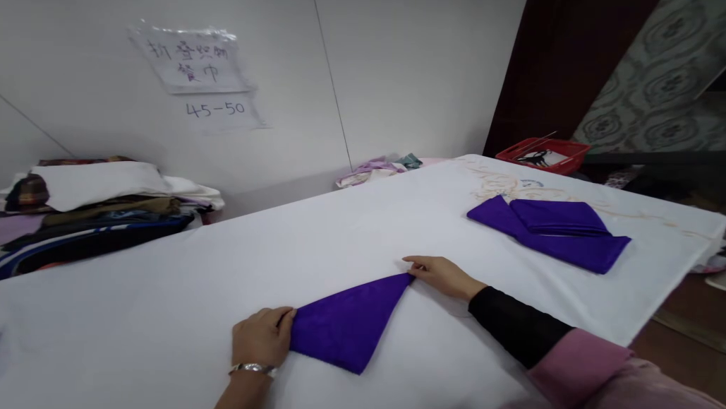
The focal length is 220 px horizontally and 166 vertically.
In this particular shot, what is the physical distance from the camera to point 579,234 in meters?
0.458

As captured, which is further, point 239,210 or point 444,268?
point 239,210

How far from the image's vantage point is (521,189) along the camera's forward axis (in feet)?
2.346

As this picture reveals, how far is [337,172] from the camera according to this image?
54.21 inches

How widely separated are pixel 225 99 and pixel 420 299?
1120 millimetres

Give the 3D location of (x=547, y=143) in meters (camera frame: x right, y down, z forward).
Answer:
(1.233, -0.537, 1.442)

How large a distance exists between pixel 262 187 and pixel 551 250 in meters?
1.218

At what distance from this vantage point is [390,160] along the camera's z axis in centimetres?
144.6

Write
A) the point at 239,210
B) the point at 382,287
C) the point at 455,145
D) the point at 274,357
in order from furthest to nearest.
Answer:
the point at 455,145
the point at 239,210
the point at 382,287
the point at 274,357

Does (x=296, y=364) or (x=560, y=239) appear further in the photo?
(x=560, y=239)

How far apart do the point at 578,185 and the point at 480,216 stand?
45.8 cm

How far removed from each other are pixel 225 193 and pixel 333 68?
90.6cm

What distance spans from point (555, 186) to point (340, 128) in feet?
3.382

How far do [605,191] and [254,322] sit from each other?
1.042 metres

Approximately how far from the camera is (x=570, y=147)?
136.5 centimetres

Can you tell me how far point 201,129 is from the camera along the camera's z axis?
90.6cm

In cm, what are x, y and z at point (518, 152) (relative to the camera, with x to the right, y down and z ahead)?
(116.8, -50.7, 162.1)

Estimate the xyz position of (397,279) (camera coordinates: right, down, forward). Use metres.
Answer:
(0.068, 0.196, 0.414)

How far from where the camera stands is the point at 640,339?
11.42 inches

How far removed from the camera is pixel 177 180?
87.0 cm

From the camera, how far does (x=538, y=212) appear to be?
548 mm

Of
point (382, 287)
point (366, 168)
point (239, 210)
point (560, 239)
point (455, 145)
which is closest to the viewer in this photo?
point (382, 287)

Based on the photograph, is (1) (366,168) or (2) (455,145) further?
(2) (455,145)
